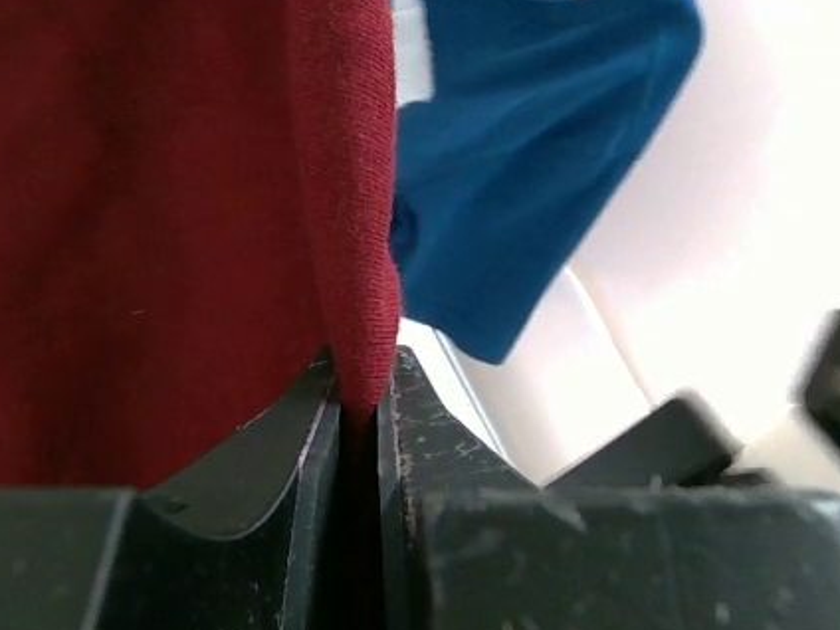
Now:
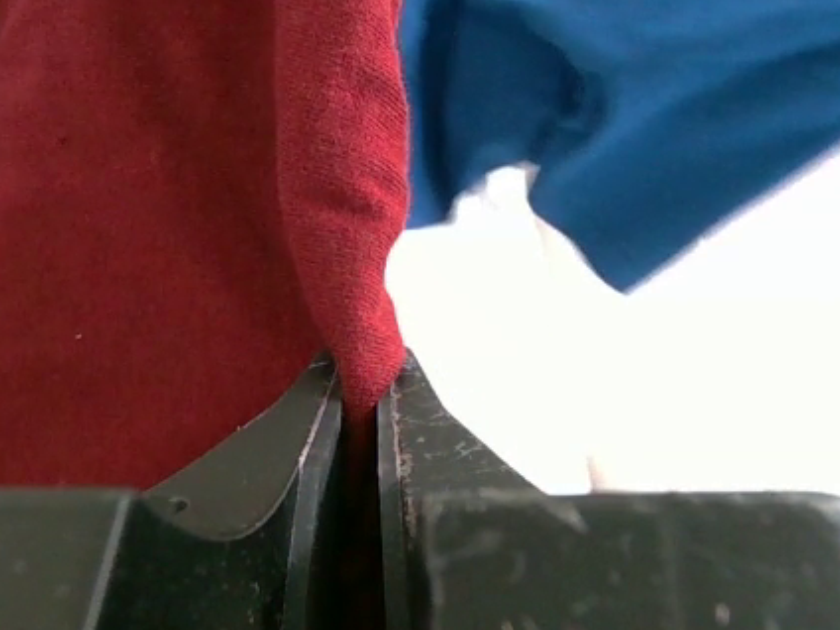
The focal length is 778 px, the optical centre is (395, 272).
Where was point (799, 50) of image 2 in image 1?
[546, 131]
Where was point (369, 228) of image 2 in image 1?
moved
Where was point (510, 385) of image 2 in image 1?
hidden
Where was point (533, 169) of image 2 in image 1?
hidden
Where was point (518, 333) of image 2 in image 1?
hidden
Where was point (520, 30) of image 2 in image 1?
hidden
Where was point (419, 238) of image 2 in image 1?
hidden
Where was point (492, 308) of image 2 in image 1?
hidden
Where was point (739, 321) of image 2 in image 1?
[634, 356]
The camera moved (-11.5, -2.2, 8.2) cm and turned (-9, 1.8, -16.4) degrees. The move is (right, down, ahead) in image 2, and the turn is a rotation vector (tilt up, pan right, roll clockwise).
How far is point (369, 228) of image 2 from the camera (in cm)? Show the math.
Match in image 1: it moved, so can't triangulate
Estimated depth ~ 12.8 cm
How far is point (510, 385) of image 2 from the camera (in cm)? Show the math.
Match in image 1: hidden, so can't triangulate
Estimated depth ~ 64.8 cm
